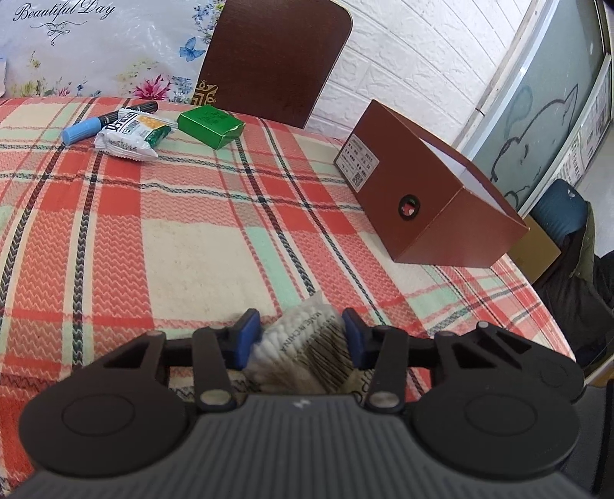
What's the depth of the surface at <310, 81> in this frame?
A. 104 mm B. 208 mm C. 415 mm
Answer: C.
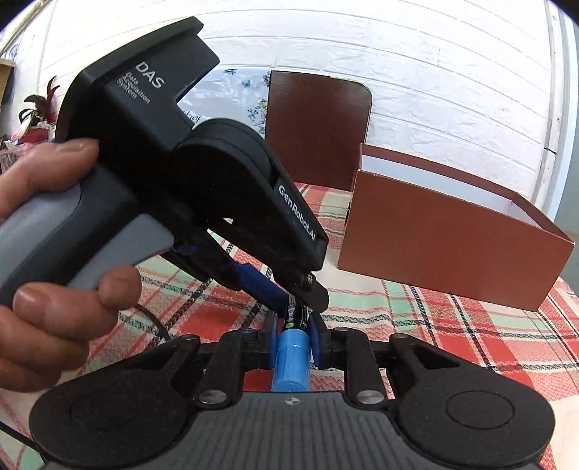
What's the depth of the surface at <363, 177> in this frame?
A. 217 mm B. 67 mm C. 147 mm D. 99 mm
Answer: A.
